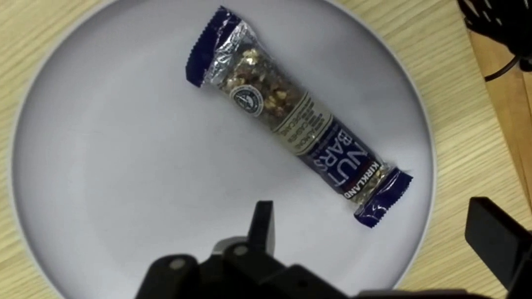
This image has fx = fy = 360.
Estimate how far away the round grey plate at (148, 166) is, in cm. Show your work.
Physical size ≈ 25.5 cm
Edges: (11, 186), (424, 114)
Size in the image = sqrt((424 - 11)^2 + (186 - 114)^2) = 419 px
Depth = focal length * physical size / size in the image = 360 * 25.5 / 419 = 21.9 cm
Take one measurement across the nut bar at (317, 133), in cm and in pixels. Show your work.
Physical size ≈ 16.0 cm
Edges: (199, 37), (397, 199)
Size in the image = sqrt((397 - 199)^2 + (199 - 37)^2) = 256 px
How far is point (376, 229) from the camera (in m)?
0.263
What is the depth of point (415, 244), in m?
0.260
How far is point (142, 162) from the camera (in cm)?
22.8
